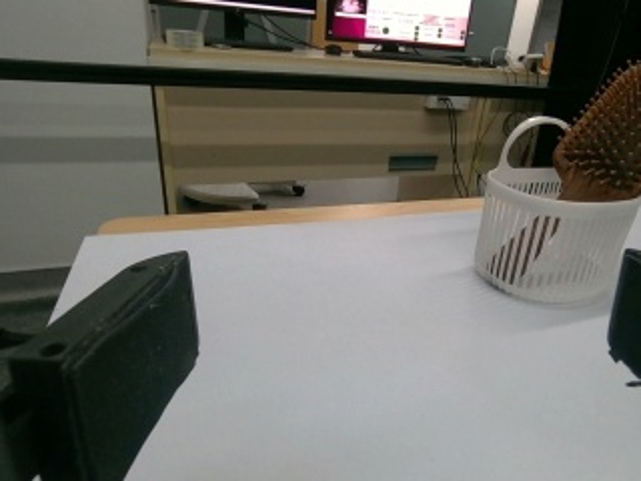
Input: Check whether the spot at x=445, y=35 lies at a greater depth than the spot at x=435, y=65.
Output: Yep
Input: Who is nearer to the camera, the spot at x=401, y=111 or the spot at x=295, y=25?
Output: The spot at x=401, y=111
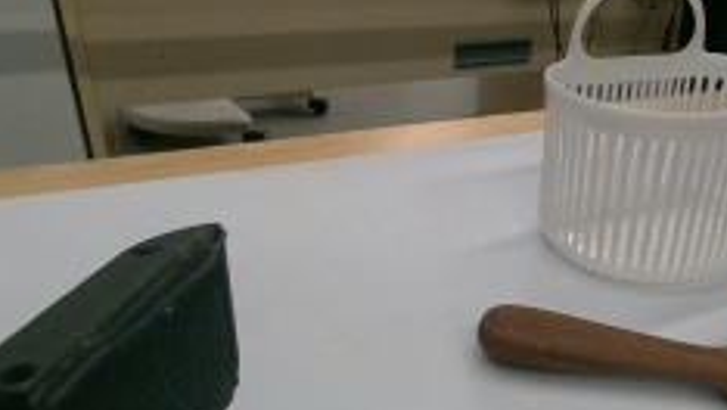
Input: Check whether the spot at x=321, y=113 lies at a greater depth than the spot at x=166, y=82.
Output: Yep
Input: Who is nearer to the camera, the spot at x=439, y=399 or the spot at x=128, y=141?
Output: The spot at x=439, y=399
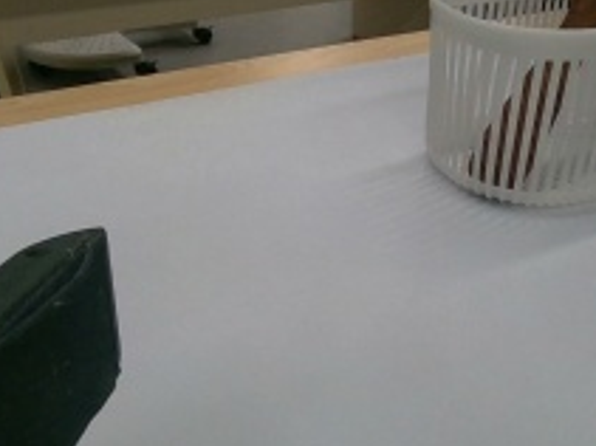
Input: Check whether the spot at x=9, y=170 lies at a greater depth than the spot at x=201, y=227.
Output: Yep
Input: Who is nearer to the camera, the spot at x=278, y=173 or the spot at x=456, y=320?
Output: The spot at x=456, y=320
